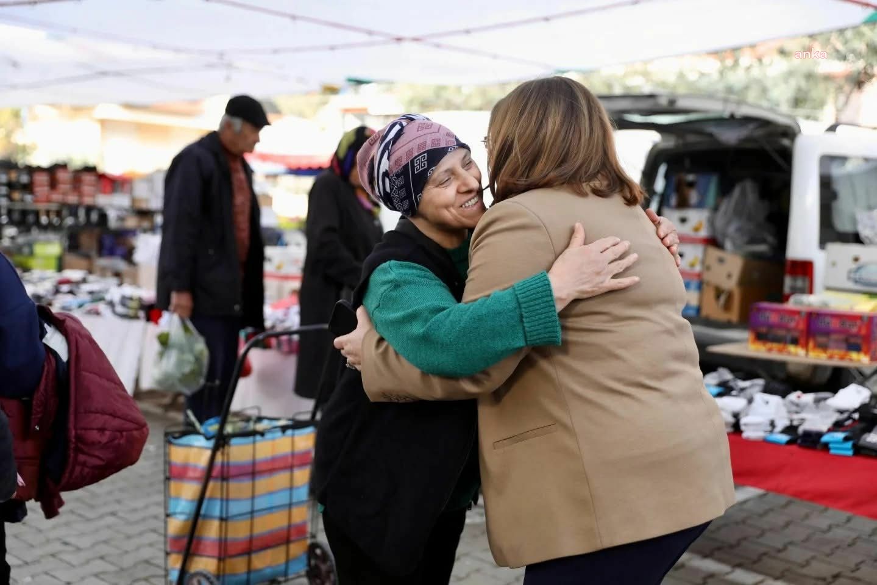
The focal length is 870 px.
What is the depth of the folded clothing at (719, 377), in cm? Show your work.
Endpoints: (703, 382), (732, 373)
Physical size ≈ 14.6 cm
Size in the image = √((732 - 703)² + (382 - 373)²) = 30 px
Depth = focal length × physical size / size in the image = 870 × 14.6 / 30 = 423.4 cm
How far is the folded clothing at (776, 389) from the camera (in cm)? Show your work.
Endpoints: (764, 381), (794, 389)
Physical size ≈ 14.5 cm
Size in the image = √((794 - 764)² + (389 - 381)²) = 31 px
Depth = focal length × physical size / size in the image = 870 × 14.5 / 31 = 406.9 cm
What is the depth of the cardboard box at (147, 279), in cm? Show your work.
Endpoints: (146, 263), (146, 290)
Physical size ≈ 29.6 cm
Size in the image = 290 - 263 = 27 px
Depth = focal length × physical size / size in the image = 870 × 29.6 / 27 = 953.8 cm
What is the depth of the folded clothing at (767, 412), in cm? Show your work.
Endpoints: (740, 417), (789, 417)
Physical size ≈ 20.4 cm
Size in the image = 789 - 740 = 49 px
Depth = focal length × physical size / size in the image = 870 × 20.4 / 49 = 362.2 cm
